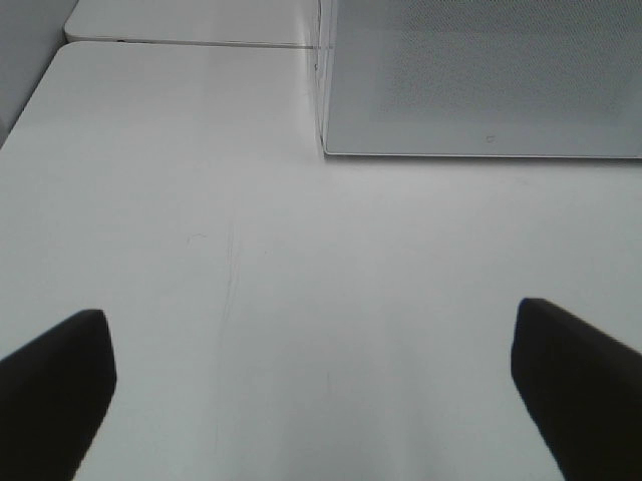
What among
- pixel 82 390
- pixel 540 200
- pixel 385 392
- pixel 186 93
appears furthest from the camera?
pixel 186 93

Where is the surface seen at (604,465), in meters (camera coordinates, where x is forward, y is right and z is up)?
(0.089, 0.051, -0.044)

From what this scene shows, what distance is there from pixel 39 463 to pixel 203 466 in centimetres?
27.2

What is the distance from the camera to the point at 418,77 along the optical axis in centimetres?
46.4

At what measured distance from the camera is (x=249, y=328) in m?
0.404

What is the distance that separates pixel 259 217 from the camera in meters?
0.486

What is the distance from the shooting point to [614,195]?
1.735 feet

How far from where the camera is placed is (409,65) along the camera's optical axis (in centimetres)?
45.4

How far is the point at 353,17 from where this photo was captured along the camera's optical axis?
41.4 centimetres

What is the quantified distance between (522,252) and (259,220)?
9.94 inches

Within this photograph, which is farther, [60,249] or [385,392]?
[60,249]

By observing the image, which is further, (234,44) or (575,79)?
(234,44)

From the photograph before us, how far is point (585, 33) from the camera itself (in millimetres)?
437

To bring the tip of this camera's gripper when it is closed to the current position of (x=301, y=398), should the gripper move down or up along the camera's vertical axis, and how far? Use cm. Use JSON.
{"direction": "down", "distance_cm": 10.1}

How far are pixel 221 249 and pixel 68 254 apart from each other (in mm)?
134

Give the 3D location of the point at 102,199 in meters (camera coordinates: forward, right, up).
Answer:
(0.492, -0.214, 0.019)

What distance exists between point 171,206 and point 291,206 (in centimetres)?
11.9

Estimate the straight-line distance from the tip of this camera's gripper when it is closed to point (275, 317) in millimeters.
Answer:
298

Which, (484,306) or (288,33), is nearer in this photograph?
(484,306)

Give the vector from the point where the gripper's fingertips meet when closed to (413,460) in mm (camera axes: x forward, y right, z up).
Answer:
(221, 65, -134)

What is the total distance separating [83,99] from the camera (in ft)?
1.972

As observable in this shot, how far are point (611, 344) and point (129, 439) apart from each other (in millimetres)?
334

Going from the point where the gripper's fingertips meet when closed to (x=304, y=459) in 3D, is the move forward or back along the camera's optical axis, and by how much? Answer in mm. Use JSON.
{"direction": "forward", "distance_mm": 218}

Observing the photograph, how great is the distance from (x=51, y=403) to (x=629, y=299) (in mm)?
475

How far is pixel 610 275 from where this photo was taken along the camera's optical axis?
45.7 centimetres

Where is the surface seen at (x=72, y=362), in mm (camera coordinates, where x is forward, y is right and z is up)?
(102, -50, -29)

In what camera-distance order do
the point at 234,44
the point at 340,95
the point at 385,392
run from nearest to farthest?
the point at 385,392, the point at 340,95, the point at 234,44
